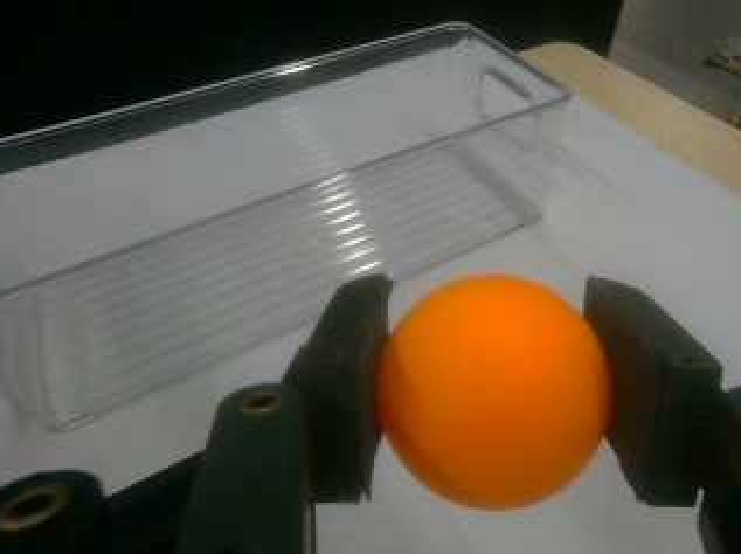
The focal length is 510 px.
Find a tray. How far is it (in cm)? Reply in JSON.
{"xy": [251, 216], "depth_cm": 18.1}
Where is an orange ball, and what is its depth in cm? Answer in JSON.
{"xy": [492, 375], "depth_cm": 6.6}
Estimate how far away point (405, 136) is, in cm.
31.7
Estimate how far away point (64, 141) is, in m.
0.219
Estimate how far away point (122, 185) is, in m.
0.244
